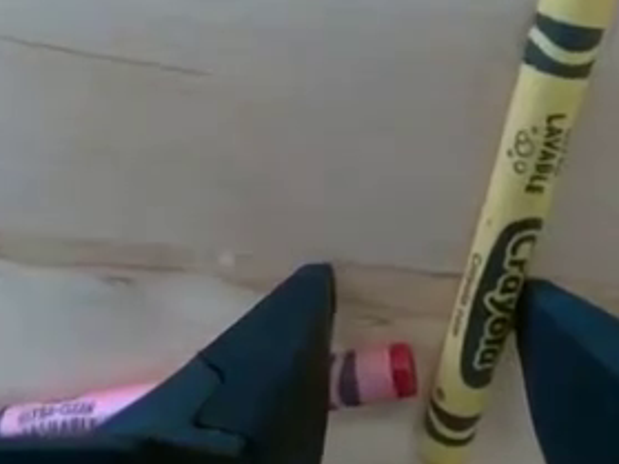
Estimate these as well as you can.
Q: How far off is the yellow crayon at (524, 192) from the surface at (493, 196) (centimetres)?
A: 0.4 cm
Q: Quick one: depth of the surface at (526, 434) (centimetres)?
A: 10.7 cm
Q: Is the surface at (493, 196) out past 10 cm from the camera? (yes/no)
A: no
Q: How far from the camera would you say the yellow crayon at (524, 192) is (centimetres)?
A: 8.5 cm
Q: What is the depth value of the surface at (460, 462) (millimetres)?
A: 108 mm
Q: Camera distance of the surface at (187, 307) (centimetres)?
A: 10.1 cm
